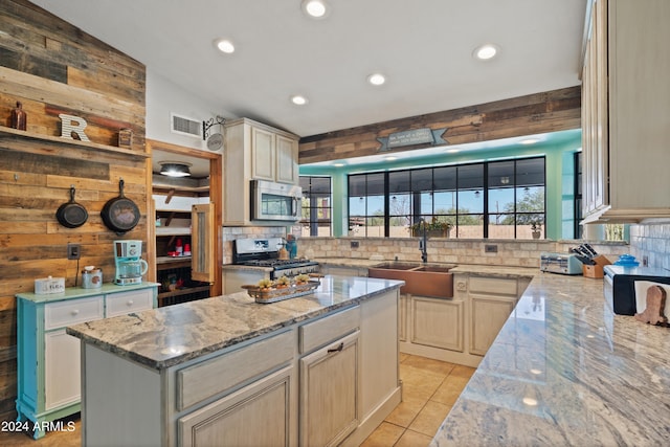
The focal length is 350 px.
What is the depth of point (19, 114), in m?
2.561
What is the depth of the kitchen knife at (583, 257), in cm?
291.0
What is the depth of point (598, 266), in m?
2.854
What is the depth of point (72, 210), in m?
2.871
